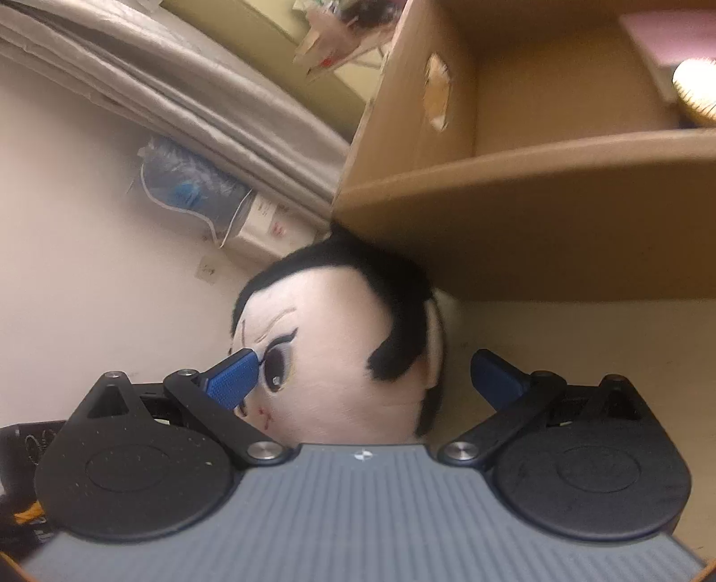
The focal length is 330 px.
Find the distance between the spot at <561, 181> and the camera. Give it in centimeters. 9.0 centimeters
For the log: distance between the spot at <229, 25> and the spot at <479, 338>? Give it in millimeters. 1335 millimeters
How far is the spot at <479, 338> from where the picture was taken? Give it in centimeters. 21.5 centimeters
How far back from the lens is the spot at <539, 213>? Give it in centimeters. 11.0 centimeters
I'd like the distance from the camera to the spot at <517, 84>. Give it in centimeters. 26.0 centimeters
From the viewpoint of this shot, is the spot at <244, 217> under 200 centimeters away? Yes
